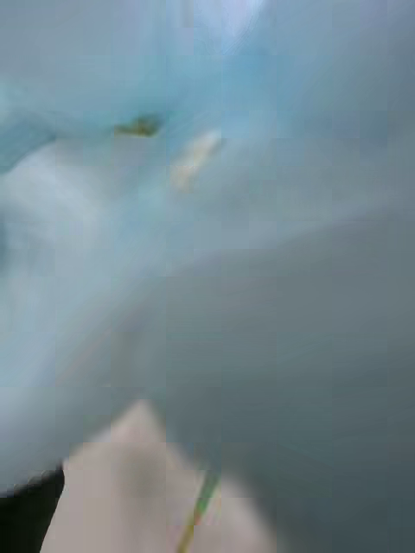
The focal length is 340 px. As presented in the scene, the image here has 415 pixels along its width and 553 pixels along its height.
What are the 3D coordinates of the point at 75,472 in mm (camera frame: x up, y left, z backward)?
(-85, 55, -146)

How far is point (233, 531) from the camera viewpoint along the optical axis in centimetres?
14.4

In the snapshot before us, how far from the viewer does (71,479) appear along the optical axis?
146 mm

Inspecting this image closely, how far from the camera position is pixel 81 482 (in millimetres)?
146

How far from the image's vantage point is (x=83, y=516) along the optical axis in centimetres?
14.6

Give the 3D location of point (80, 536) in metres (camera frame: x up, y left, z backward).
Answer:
(-0.113, 0.053, -0.146)

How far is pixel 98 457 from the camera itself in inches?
5.73

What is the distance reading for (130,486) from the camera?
5.71 inches

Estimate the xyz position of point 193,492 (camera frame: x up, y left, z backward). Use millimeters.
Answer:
(-92, 4, -144)

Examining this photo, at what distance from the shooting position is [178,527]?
0.474 feet

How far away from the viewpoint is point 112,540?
0.146 m

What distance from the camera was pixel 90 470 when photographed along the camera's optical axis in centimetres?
14.6
